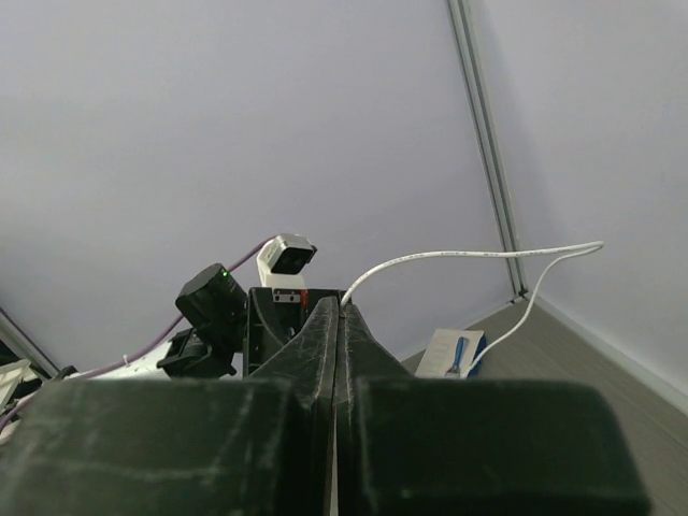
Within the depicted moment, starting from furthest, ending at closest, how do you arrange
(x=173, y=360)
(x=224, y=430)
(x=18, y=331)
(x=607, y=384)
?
(x=18, y=331) > (x=607, y=384) > (x=173, y=360) > (x=224, y=430)

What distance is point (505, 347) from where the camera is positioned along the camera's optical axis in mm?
913

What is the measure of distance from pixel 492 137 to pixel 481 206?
0.160m

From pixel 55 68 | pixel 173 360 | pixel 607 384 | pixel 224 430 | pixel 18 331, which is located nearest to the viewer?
pixel 224 430

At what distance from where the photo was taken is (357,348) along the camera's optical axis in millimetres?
96

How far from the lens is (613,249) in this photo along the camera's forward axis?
70.5 centimetres

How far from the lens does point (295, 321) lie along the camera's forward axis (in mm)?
470

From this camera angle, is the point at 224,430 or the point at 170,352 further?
the point at 170,352

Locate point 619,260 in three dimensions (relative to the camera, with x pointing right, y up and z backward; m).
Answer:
(0.462, -0.005, -0.703)

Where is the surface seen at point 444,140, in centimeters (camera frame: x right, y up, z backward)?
(20.8, 24.7, -88.4)

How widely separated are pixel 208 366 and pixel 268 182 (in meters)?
0.430

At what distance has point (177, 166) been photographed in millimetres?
773

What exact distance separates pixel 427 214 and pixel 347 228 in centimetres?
18.5

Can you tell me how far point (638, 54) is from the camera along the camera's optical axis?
0.508 metres

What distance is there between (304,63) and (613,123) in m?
0.510

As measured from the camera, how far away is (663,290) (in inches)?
25.09

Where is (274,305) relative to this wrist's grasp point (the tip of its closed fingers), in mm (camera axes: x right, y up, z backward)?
(-74, -34, -304)

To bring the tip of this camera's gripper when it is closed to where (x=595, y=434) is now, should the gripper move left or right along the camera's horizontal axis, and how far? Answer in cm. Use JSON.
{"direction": "right", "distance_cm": 2.2}

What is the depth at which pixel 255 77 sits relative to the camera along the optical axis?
750 mm

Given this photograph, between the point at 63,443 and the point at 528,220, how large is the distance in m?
0.986

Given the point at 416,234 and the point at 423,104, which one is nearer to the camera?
the point at 423,104

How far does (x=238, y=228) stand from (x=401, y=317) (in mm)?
450

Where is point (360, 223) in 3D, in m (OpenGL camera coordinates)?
(0.032, 0.074, -0.909)

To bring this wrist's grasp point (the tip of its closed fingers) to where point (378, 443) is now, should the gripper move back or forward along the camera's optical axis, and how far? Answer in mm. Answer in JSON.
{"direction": "back", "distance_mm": 116}

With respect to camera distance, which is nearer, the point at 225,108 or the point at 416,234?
the point at 225,108

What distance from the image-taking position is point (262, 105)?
77.0 centimetres

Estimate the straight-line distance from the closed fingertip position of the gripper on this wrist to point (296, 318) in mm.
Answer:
330
